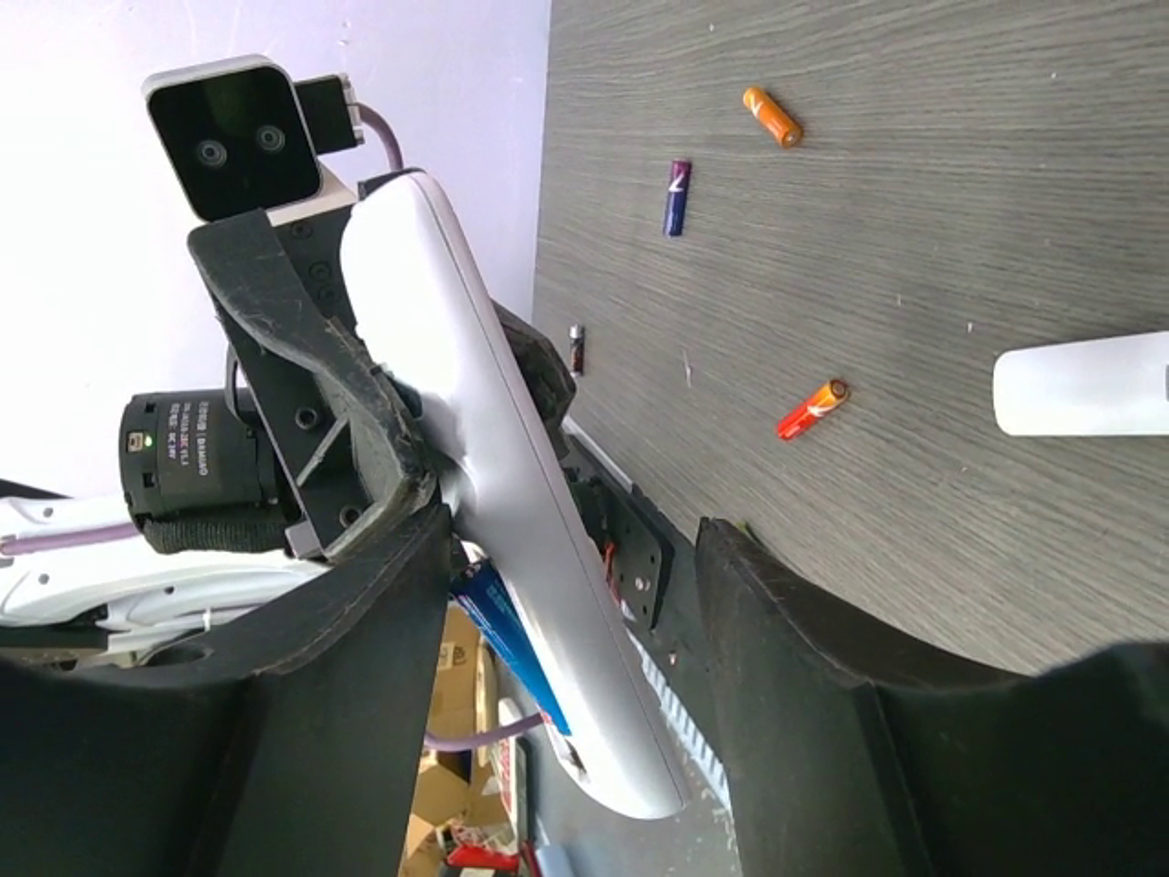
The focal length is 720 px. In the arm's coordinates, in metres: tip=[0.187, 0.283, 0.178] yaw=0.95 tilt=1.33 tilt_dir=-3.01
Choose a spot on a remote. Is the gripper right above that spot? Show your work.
Remote: at (494, 457)
Going straight down, the gripper lands at: (1104, 487)
Gap right in the image ≈ 0.012 m (as if seen from straight overhead; perspective puts the point's pixel left of the landing spot)
Gap up in the image ≈ 0.016 m
Image right, in the arm's axes = (cos(yaw), sin(yaw)) = (cos(0.95), sin(0.95)) = (0.582, 0.813)
Image up, in the arm's axes = (-sin(yaw), cos(yaw)) = (-0.813, 0.582)
Move = gap right × image right + gap up × image up = 0.012 × (0.582, 0.813) + 0.016 × (-0.813, 0.582) = (-0.006, 0.019) m
Target = tip + move = (0.187, 0.283) + (-0.006, 0.019) = (0.181, 0.302) m
Distance to move = √((-0.006)² + 0.019²) = 0.01992 m
Lined up (within 0.02 m)? 0.01992 < 0.02, so yes
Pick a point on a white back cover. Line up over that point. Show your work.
White back cover: at (1082, 384)
Going straight down, the gripper lands at: (1104, 487)
Gap right in the image ≈ -0.004 m
Gap up in the image ≈ 0.030 m
Image right, in the arm's axes = (cos(yaw), sin(yaw)) = (cos(0.95), sin(0.95)) = (0.582, 0.813)
Image up, in the arm's axes = (-sin(yaw), cos(yaw)) = (-0.813, 0.582)
Move = gap right × image right + gap up × image up = -0.004 × (0.582, 0.813) + 0.030 × (-0.813, 0.582) = (-0.027, 0.014) m
Target = tip + move = (0.187, 0.283) + (-0.027, 0.014) = (0.160, 0.297) m
Distance to move = √((-0.027)² + 0.014²) = 0.030 m
Already lined up (within 0.02 m)? 0.030 ≥ 0.02, so no
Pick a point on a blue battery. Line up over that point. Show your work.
Blue battery: at (521, 649)
Going straight down, the gripper lands at: (1104, 487)
Gap right in the image ≈ 0.002 m
Gap up in the image ≈ -0.024 m
Image right, in the arm's axes = (cos(yaw), sin(yaw)) = (cos(0.95), sin(0.95)) = (0.582, 0.813)
Image up, in the arm's axes = (-sin(yaw), cos(yaw)) = (-0.813, 0.582)
Move = gap right × image right + gap up × image up = 0.002 × (0.582, 0.813) + (-0.024) × (-0.813, 0.582) = (0.021, -0.012) m
Target = tip + move = (0.187, 0.283) + (0.021, -0.012) = (0.208, 0.271) m
Distance to move = √(0.021² + (-0.012)²) = 0.024 m
Already lined up (within 0.02 m)? 0.024 ≥ 0.02, so no
